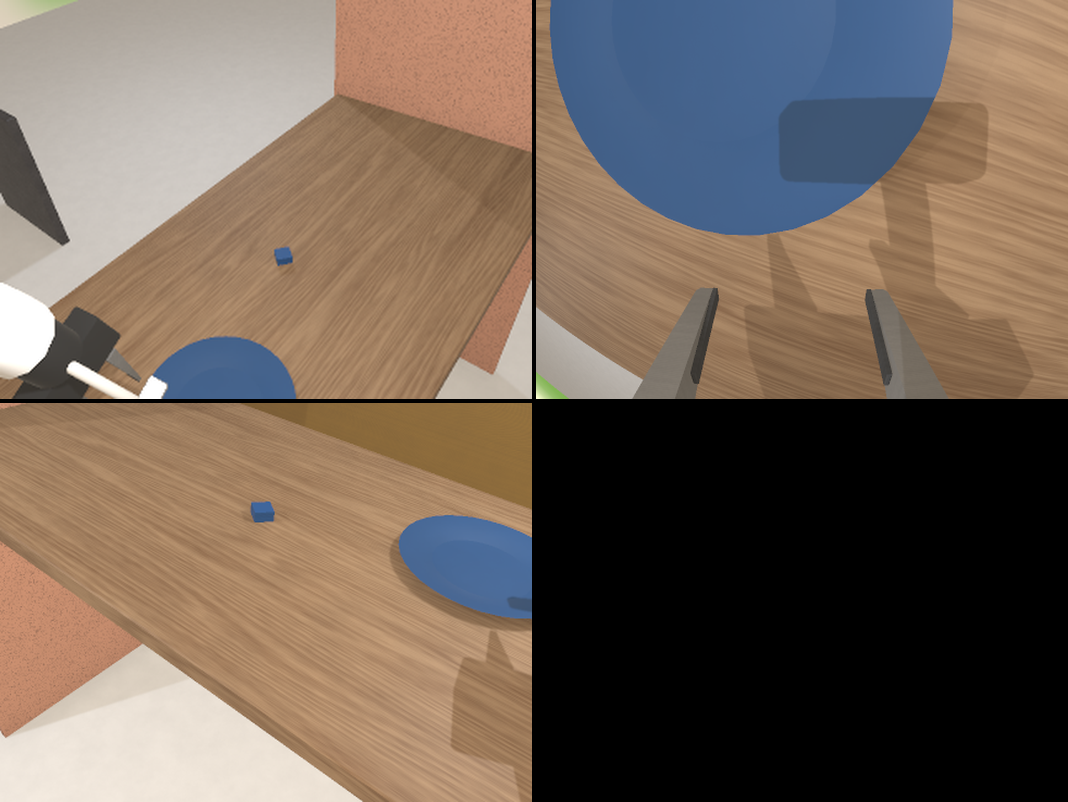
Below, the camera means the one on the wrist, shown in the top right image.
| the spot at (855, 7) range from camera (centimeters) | 14.0 |
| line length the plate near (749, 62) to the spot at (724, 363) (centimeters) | 24.8 |
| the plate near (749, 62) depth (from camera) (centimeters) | 16.9 |
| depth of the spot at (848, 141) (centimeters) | 16.3 |
